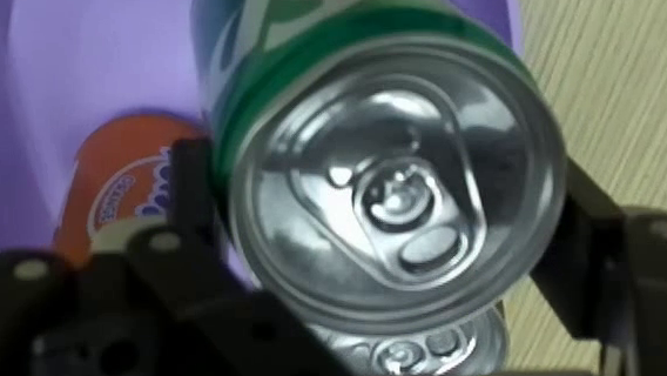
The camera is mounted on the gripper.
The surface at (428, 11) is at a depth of 14.2cm.
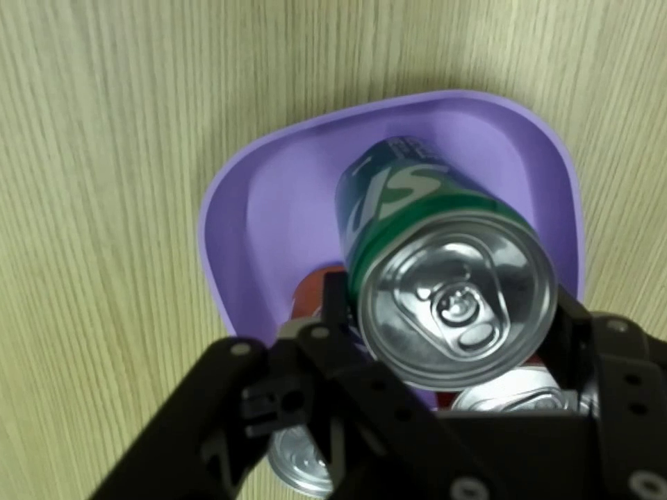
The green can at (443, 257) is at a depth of 13.8cm.
